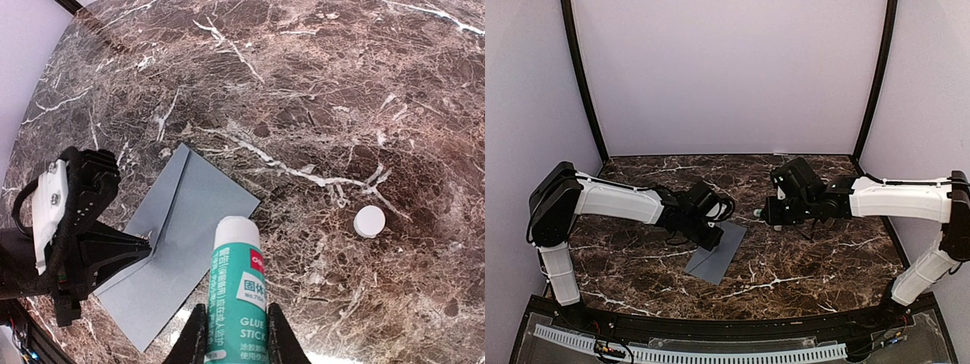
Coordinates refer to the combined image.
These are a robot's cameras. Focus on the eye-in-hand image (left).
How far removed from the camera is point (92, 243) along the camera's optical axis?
176 mm

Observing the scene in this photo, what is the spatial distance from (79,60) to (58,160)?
42.2cm

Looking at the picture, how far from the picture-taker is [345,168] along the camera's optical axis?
0.705 ft

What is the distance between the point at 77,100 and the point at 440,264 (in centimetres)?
54.3

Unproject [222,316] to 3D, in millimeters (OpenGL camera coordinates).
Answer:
(-4, -46, -80)

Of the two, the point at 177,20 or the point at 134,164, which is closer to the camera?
the point at 134,164

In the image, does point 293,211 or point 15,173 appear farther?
point 15,173

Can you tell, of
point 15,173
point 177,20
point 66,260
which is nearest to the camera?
point 66,260

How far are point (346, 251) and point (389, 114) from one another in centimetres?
13.2

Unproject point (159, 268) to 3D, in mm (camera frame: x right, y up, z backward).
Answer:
(-79, -89, -253)

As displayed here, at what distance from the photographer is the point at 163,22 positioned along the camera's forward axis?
0.346m

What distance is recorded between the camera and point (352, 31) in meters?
0.239

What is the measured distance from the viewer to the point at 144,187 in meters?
0.283

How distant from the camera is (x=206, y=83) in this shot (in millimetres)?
286

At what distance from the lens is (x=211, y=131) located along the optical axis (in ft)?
0.883

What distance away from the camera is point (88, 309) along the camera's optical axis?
278 millimetres

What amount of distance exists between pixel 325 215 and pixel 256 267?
0.133 metres
